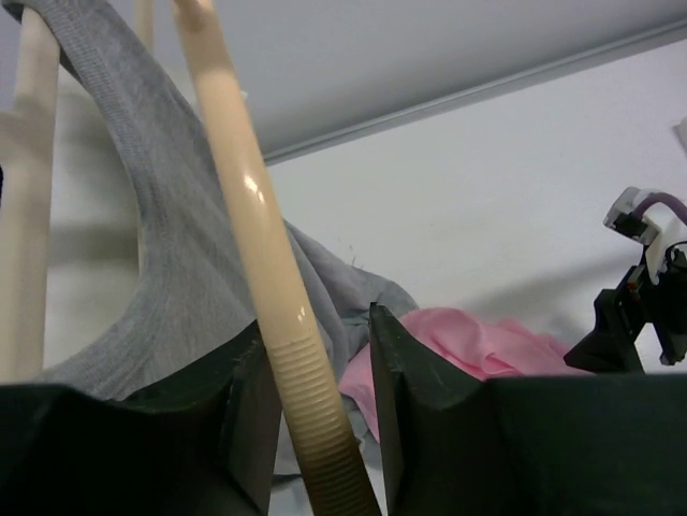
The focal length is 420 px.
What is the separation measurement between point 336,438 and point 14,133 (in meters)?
0.129

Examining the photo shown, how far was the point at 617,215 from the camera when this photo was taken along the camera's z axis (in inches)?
14.09

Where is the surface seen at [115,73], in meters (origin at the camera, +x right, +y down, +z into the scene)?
(-0.085, -0.067, 0.152)

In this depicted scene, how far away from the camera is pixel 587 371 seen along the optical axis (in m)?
0.428

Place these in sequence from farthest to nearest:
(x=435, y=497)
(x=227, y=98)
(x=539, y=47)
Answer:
(x=539, y=47), (x=227, y=98), (x=435, y=497)

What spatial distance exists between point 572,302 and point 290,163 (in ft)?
1.594

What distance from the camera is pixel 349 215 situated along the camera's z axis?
2.190 ft

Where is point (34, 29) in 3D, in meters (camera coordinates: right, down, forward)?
(-0.105, -0.077, 0.140)

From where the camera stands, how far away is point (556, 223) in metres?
0.614

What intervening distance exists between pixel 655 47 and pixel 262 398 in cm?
89.9

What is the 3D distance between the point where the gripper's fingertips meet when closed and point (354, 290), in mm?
369

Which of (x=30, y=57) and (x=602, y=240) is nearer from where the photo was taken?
(x=30, y=57)

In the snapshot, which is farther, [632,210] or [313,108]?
[313,108]

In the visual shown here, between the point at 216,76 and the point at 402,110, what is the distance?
2.223 ft

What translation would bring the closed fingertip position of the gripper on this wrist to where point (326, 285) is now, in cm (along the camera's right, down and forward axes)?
(-1.5, 1.0, 29.9)

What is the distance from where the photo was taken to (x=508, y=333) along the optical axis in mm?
540

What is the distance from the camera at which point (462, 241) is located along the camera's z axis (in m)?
0.624

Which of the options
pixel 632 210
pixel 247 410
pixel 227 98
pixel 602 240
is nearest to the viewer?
pixel 247 410

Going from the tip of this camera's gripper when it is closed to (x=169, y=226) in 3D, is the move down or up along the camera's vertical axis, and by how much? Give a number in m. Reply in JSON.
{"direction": "up", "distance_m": 0.032}

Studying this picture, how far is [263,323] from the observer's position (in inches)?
4.01

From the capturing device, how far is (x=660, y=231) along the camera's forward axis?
34.0 centimetres

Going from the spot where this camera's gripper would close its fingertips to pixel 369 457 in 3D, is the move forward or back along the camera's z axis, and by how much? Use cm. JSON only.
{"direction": "forward", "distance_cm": 37.6}

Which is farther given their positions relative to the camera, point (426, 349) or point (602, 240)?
point (602, 240)

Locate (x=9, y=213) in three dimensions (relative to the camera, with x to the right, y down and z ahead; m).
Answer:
(-0.098, -0.013, 0.121)

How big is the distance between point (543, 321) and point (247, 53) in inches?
22.07

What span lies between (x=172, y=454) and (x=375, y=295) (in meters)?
0.530

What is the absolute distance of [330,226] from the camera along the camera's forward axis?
664 mm
